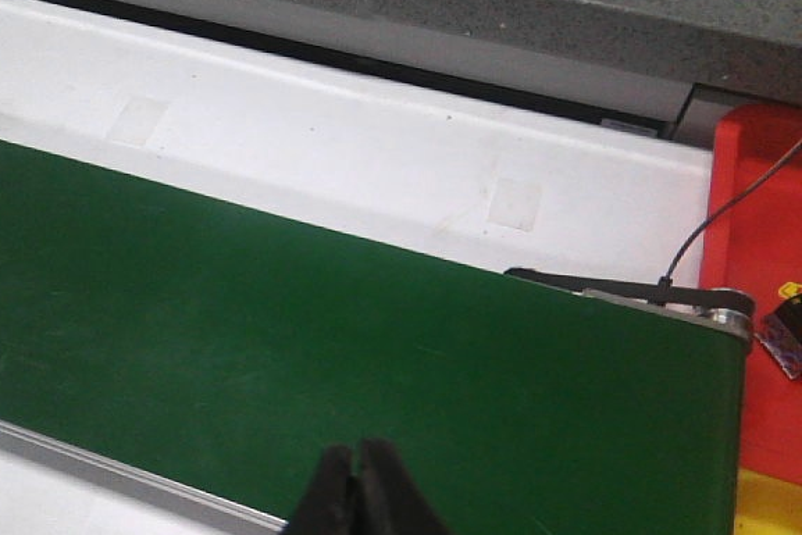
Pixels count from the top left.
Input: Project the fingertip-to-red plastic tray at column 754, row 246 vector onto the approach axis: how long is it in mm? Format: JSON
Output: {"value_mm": 313}
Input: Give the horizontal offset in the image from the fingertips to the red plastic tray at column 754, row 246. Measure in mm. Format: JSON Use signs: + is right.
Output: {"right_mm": 240}
